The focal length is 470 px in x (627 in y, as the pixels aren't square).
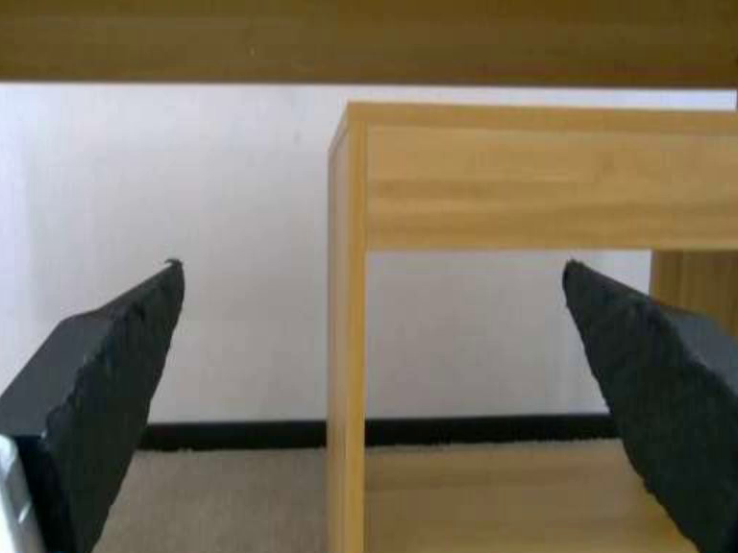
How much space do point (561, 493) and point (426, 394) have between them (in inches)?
14.87

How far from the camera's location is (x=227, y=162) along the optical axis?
3.047ft

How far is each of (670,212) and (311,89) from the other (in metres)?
0.690

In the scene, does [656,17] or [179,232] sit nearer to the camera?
[656,17]

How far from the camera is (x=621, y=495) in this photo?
27.92 inches

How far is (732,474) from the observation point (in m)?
0.083

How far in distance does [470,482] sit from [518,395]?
392mm

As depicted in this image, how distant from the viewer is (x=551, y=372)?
1.070 metres

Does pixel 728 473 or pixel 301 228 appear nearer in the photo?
pixel 728 473

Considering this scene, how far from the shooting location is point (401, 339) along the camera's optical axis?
40.33 inches

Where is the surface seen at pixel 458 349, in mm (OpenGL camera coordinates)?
(193, -120, -1041)

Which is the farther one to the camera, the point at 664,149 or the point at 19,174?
the point at 19,174

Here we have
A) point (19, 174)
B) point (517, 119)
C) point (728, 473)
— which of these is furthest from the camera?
point (19, 174)

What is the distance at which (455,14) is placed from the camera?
703 mm

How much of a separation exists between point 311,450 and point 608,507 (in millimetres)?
581

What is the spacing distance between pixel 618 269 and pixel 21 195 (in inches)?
49.17

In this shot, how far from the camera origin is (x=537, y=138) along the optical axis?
1.255 ft

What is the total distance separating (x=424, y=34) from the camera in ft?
2.306

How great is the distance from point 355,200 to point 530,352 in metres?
0.801

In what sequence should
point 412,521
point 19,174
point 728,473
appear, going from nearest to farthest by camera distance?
point 728,473, point 412,521, point 19,174

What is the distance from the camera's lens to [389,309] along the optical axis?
3.324 feet

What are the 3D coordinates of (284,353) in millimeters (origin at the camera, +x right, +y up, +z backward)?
(-182, -123, -992)

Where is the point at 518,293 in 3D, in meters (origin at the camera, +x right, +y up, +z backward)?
(0.321, -0.027, -1.040)
